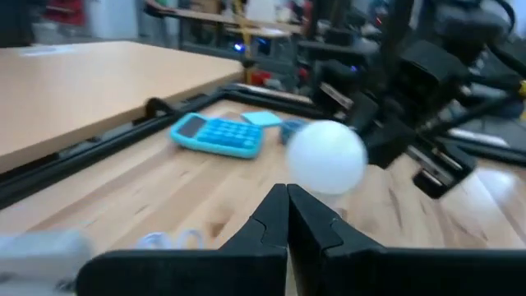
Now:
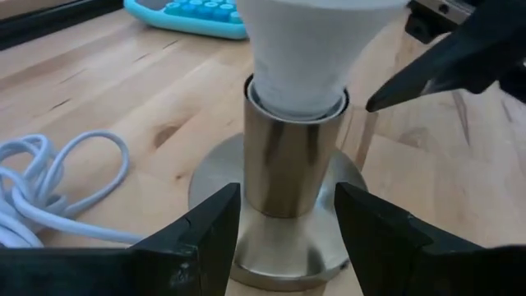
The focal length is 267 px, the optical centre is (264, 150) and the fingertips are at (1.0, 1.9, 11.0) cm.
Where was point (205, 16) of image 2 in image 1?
[225, 143]
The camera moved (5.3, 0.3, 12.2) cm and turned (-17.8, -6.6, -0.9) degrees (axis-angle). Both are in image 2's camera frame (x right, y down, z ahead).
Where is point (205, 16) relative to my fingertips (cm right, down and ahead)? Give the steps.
Same point in image 1: (225, 143)
Lens distortion: small
Without the rotation = (225, 143) rotated by (17.8, 6.6, 0.9) degrees = (256, 57)
Shift in x = 256 − 205 = 51 px
Pixels from centre = 256 − 264 = -8 px
Depth = (focal length × move right − pixels from centre × move ahead) / shift = (267 × 5.3 − (-8) × 12.2) / 51 = (1415.1 − (-97.6)) / 51 = 1512.7 / 51 = 29.7 cm
Right of the camera = (x − centre x) × depth / focal length = (205 − 264) × 29.7 / 267 = -6.6 cm
Down from the camera = (y − centre y) × depth / focal length = (16 − 150) × 29.7 / 267 = -14.9 cm
Offset = (right, down, depth) − fingertips = (-6.6, -14.9, 29.7) − (1.0, 1.9, 11.0) = (-7.6, -16.8, 18.7) cm
Between the fingers? no
